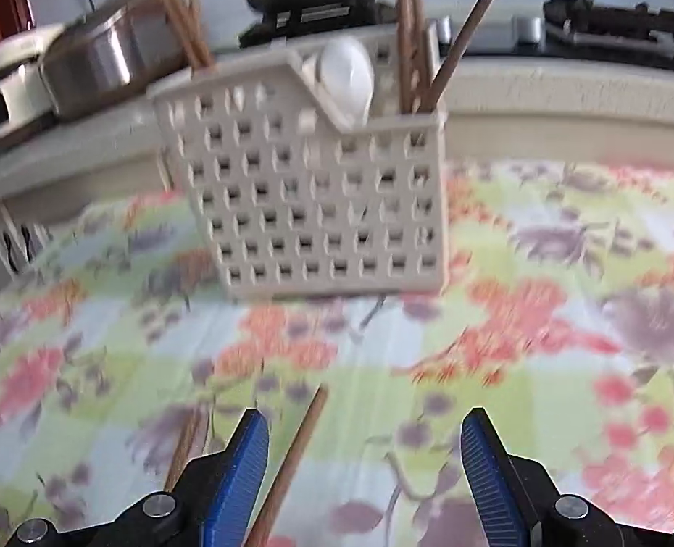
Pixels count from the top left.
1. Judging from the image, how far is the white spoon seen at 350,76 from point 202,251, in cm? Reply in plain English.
The vector from the white spoon seen at 350,76 to point 202,251 has a length of 19.8 centimetres.
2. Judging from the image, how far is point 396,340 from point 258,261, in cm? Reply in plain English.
The vector from point 396,340 to point 258,261 has a length of 9.5 centimetres.
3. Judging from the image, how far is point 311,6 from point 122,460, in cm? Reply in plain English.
The vector from point 311,6 to point 122,460 has a length of 60.0 centimetres.
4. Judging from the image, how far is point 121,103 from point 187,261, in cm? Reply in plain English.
The vector from point 121,103 to point 187,261 has a length of 54.1 centimetres.
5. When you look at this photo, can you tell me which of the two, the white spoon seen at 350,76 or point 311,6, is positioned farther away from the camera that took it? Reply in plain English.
In this photo, of the white spoon seen at 350,76 and point 311,6, the more distant one is point 311,6.
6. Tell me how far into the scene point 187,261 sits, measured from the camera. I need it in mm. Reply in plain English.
The z-distance from the camera to point 187,261 is 355 millimetres.
